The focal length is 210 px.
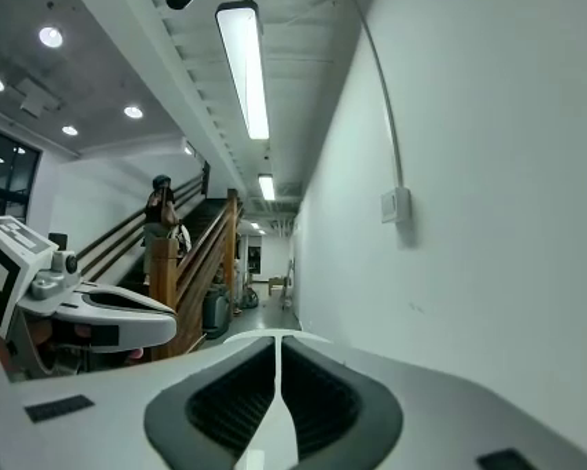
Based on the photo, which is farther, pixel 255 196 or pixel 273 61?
pixel 255 196

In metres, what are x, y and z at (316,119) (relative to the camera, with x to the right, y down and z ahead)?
(0.247, -1.184, 1.980)

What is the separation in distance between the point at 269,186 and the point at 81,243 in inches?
104.81

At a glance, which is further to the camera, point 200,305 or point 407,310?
point 200,305

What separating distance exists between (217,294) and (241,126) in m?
2.190

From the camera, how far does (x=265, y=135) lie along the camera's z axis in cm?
171.1

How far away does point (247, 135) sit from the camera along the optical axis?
7.545 feet

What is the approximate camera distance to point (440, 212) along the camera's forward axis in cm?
40.1

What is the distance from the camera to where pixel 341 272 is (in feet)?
3.840

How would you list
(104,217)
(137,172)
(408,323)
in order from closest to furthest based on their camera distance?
1. (408,323)
2. (104,217)
3. (137,172)

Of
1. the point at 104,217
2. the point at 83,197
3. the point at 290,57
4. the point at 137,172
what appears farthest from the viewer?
the point at 137,172

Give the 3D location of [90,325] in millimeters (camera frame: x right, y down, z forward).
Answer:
(-157, 72, 111)

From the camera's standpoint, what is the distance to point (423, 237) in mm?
460

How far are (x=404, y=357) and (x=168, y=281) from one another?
153.2 cm

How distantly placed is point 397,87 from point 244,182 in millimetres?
3335

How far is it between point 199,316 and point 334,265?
6.371 ft

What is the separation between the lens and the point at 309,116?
193.9cm

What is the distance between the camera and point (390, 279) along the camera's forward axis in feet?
2.004

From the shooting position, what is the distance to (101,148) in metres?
2.227

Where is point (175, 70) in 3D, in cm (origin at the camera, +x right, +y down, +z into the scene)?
(-81.5, -118.6, 112.3)

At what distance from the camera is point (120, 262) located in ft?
7.936

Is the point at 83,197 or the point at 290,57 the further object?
the point at 83,197

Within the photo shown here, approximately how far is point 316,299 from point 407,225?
1548 millimetres
